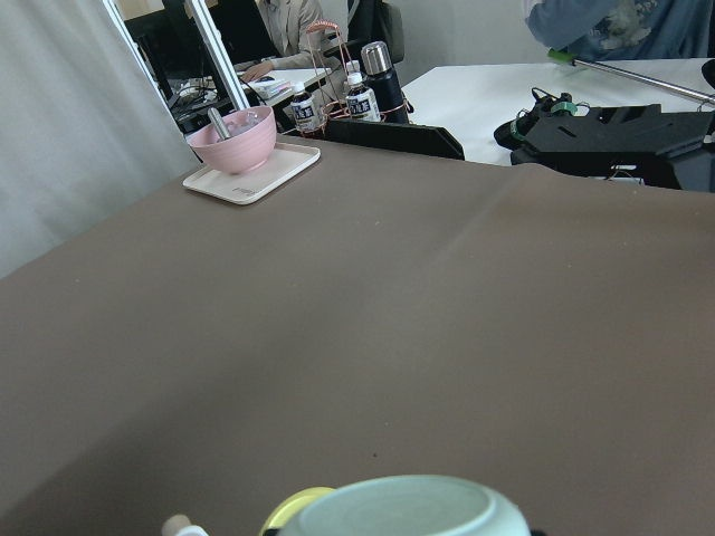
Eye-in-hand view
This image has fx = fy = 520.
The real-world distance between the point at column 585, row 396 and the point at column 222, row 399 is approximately 37.8 cm.
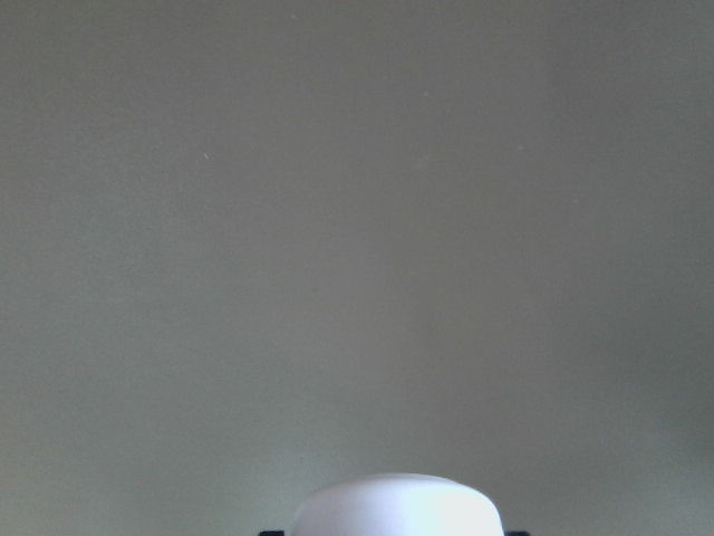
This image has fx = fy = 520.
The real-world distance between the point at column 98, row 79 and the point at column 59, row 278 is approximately 12.9 cm.
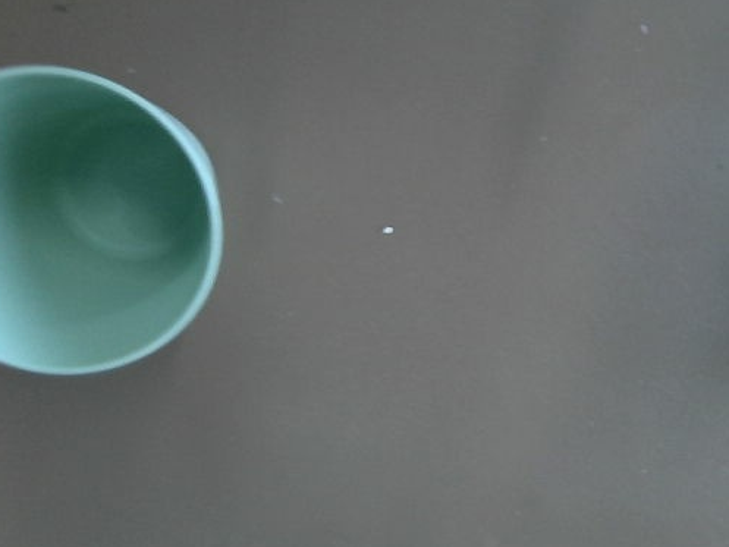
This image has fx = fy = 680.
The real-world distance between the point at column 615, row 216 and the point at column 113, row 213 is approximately 19.4 cm.
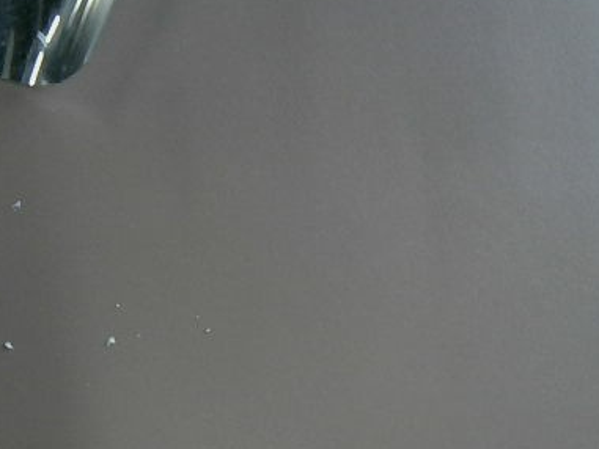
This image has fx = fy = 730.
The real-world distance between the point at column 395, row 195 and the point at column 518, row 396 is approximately 10.1 cm.
